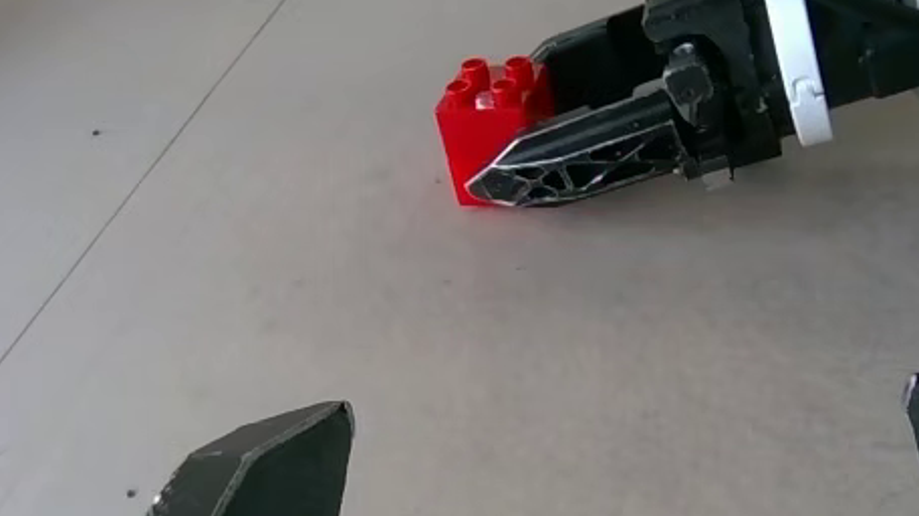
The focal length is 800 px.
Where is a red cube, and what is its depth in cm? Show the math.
Location: (488, 117)
Opposite edges: (449, 178), (528, 56)
Size in pixels = sqrt((528 - 449)**2 + (178 - 56)**2) = 145 px
Actual size ~ 4.7 cm
Depth = focal length * actual size / size in pixels = 800 * 4.7 / 145 = 25.9 cm
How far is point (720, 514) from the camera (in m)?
0.198
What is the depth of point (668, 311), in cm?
23.9
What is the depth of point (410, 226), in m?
0.276
